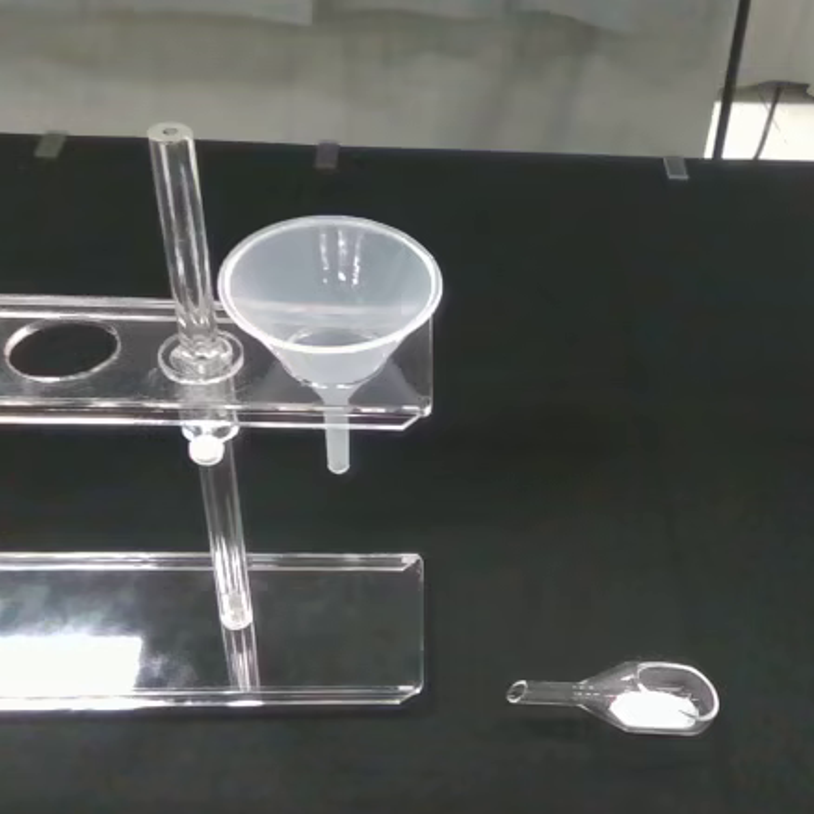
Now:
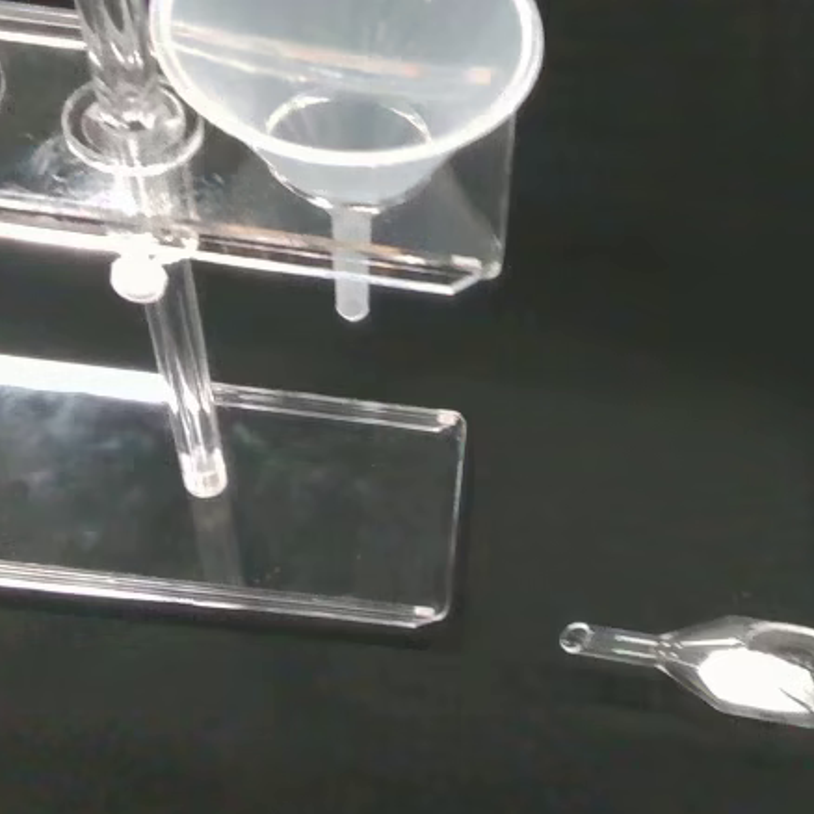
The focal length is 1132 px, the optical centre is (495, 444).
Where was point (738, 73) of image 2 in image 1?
[595, 310]
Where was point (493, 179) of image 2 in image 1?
[422, 359]
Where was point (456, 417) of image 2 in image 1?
[415, 557]
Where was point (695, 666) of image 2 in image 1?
[605, 700]
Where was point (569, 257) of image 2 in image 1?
[485, 444]
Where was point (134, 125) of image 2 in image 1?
[202, 358]
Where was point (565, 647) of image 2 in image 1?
[510, 700]
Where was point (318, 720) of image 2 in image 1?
[336, 770]
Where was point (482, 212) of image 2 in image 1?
[417, 386]
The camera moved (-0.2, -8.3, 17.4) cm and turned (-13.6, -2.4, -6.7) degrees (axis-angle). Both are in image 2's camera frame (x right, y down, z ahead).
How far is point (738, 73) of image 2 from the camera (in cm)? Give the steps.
Same point in image 1: (595, 310)
Lens distortion: small
Without the rotation = (595, 310) rotated by (13.6, 2.4, 6.7) degrees = (683, 40)
Parallax in x = 683 - 738 = -55 px
Pixels from centre = 683 - 495 = 188 px
Depth = (focal length * move right - pixels from centre * move ahead) / parallax = (1132 * (-0.2) - 188 * 17.4) / (-55) = (-226.4 - 3271.2) / (-55) = -3497.6 / (-55) = 63.6 cm
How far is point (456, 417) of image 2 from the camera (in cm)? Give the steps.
Same point in image 1: (415, 557)
Lens distortion: small
Without the rotation = (415, 557) rotated by (13.6, 2.4, 6.7) degrees = (465, 280)
Parallax in y = 280 - 417 = -137 px
Pixels from centre = 280 - 444 = -164 px
Depth = (focal length * move down - pixels from centre * move ahead) / parallax = (1132 * (-8.3) - (-164) * 17.4) / (-137) = (-9395.6 - (-2853.6)) / (-137) = -6542 / (-137) = 47.8 cm
